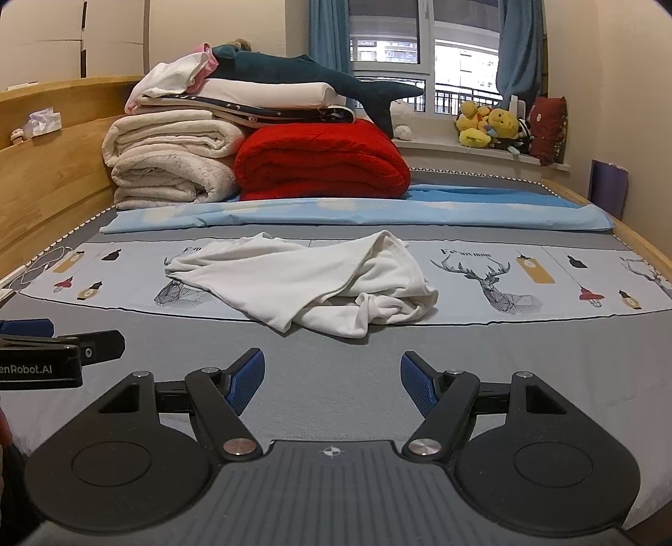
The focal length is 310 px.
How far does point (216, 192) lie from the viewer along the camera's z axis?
37.03 inches

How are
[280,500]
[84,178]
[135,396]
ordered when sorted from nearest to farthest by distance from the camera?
[280,500]
[135,396]
[84,178]

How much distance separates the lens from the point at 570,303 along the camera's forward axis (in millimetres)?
475

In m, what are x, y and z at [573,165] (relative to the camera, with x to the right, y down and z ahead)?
(1.220, -0.592, 1.167)

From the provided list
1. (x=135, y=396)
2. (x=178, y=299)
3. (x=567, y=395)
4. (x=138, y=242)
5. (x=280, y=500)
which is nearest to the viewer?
(x=280, y=500)

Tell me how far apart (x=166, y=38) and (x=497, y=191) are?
179.1 cm

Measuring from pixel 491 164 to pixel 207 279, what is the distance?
4.510 ft

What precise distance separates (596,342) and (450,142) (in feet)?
4.200

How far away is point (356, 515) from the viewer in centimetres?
4.0

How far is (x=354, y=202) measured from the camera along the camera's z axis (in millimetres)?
901

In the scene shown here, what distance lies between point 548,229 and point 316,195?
74.7cm

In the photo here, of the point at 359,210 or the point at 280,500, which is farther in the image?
the point at 359,210

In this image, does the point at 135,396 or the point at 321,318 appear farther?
the point at 321,318

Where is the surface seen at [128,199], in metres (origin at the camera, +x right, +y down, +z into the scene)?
(-0.798, -0.321, 1.010)

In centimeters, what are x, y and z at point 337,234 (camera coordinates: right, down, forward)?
(1.1, -11.4, 76.2)

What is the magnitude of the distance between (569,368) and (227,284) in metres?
0.580

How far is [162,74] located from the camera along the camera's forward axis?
888mm

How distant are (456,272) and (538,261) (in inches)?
9.57

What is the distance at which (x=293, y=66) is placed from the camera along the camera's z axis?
0.952 metres

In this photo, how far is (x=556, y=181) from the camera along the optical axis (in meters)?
1.264

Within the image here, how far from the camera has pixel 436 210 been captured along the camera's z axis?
85.0cm

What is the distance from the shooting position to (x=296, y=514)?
0.130 feet
